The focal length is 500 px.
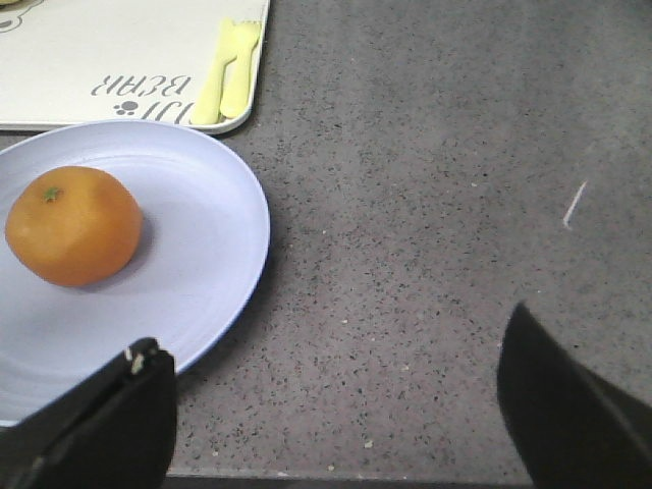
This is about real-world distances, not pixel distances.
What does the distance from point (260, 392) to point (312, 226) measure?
0.123 meters

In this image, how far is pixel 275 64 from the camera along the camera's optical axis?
47.6 cm

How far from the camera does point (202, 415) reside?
0.273 meters

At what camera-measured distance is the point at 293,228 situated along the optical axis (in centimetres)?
35.4

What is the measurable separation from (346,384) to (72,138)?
0.268m

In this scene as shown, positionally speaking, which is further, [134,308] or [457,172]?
[457,172]

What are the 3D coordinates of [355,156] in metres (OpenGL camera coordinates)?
(0.026, 0.061, -0.398)

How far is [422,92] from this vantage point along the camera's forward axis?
450 mm

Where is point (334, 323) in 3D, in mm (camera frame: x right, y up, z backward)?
(7, -55, -307)

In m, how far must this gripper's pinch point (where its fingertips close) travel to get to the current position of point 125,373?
0.046

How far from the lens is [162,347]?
0.109m

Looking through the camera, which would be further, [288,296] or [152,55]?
[152,55]

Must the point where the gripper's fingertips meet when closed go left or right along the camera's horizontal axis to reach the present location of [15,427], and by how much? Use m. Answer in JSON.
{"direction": "left", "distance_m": 0.051}

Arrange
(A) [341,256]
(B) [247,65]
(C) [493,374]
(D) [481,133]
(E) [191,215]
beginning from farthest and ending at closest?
1. (B) [247,65]
2. (D) [481,133]
3. (E) [191,215]
4. (A) [341,256]
5. (C) [493,374]

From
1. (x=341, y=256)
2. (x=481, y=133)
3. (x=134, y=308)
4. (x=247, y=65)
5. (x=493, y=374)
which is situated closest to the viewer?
(x=493, y=374)

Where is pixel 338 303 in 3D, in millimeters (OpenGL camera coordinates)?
(10, -44, -316)

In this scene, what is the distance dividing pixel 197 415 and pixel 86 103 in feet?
0.978

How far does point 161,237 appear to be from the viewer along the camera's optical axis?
35.0 centimetres

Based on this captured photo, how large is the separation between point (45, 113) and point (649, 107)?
515 millimetres

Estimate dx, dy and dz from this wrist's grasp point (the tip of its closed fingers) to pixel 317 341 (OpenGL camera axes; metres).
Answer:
(-0.006, -0.033, -0.183)

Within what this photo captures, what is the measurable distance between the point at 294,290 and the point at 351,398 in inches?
3.06

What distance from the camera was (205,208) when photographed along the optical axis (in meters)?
0.360

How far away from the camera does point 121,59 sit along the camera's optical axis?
1.560 feet

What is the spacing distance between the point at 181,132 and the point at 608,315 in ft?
1.022

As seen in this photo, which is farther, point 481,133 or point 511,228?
point 481,133

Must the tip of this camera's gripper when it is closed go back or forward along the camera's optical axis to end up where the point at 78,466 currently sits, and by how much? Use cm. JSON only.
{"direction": "back", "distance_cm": 3.9}

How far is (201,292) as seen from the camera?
31.6 centimetres
